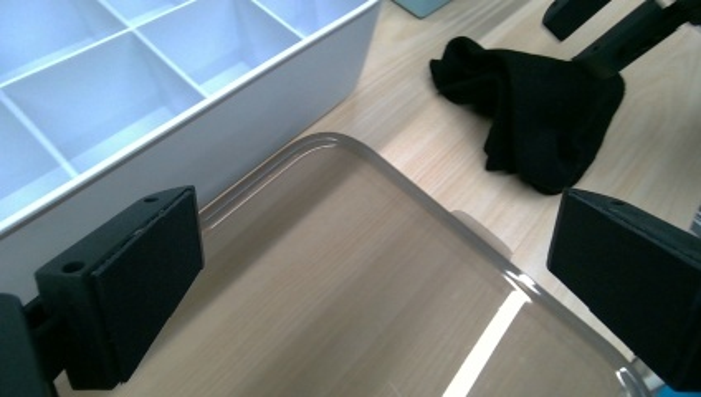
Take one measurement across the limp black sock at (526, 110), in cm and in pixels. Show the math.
True size ≈ 13.2 cm
Edges: (430, 70), (601, 141)
Size in the image = sqrt((601 - 430)^2 + (141 - 70)^2) = 185 px
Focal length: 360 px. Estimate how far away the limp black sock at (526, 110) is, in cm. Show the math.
Depth = focal length * true size / size in the image = 360 * 13.2 / 185 = 25.7 cm
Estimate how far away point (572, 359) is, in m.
0.184
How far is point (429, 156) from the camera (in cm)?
23.4
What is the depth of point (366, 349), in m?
0.173
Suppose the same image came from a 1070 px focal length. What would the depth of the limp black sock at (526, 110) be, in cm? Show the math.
Depth = focal length * true size / size in the image = 1070 * 13.2 / 185 = 76.3 cm
